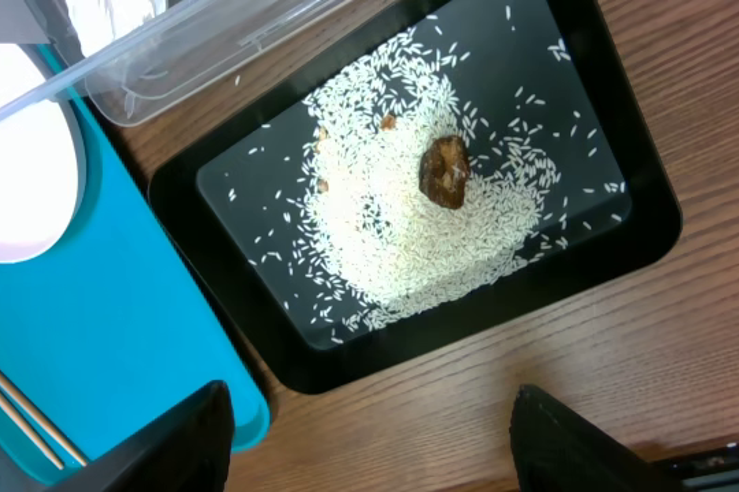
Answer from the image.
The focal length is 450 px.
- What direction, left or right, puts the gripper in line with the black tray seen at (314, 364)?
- Left, I think.
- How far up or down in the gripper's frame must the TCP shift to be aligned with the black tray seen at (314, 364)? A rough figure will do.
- Shift 6 inches down.
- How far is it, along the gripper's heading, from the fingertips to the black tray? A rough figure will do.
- Around 8 inches forward.
